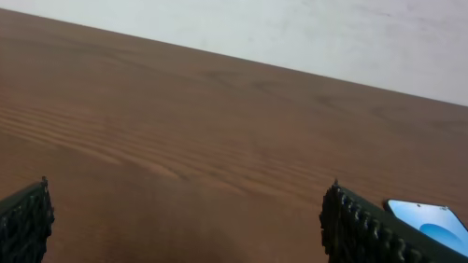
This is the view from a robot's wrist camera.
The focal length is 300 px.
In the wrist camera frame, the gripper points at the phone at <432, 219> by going down.
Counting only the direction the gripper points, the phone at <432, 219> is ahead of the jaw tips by 155 mm.
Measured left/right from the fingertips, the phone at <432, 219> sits 254 mm to the right.
